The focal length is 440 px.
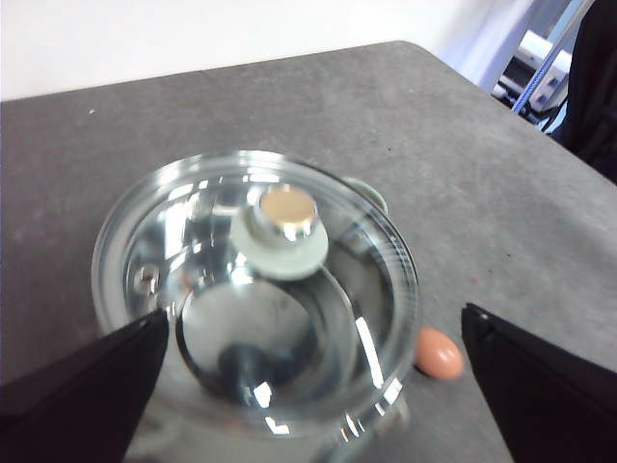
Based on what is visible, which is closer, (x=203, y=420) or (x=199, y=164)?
(x=203, y=420)

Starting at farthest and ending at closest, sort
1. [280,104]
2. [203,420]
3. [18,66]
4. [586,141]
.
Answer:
[586,141] → [280,104] → [18,66] → [203,420]

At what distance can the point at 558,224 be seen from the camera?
684mm

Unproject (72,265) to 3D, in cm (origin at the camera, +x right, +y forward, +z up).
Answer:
(-24.4, 44.2, -3.4)

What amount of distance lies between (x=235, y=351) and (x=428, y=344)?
0.190 meters

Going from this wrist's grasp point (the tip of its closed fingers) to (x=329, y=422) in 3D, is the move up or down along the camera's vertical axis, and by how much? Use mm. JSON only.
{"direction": "down", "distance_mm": 90}

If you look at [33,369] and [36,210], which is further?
[36,210]

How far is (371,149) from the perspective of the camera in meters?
0.698

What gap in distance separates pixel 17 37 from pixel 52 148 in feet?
0.458

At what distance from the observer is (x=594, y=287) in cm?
60.5

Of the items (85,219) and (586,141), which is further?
(586,141)

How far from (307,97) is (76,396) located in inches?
28.13

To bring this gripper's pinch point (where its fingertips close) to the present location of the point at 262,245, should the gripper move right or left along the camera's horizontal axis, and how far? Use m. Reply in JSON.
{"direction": "left", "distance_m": 0.035}

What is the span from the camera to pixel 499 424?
11.3 cm

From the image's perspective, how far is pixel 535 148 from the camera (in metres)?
0.824

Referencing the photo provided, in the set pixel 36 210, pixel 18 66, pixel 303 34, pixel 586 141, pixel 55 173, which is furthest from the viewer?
pixel 586 141

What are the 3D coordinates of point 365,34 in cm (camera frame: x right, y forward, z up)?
(10.7, 93.1, 41.9)

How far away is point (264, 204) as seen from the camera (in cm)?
29.4

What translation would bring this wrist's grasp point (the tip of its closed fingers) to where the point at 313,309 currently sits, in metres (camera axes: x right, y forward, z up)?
(-0.002, 0.311, -0.051)

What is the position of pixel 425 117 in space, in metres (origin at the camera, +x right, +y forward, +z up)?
(0.202, 0.804, 0.211)

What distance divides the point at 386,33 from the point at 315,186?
2.293ft

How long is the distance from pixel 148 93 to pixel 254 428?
0.554 meters

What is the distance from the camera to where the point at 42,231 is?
0.460m

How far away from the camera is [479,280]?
56.4cm

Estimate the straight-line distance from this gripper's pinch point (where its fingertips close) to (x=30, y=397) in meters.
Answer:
0.074

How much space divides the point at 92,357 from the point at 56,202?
1.510 feet

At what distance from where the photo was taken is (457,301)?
0.532m
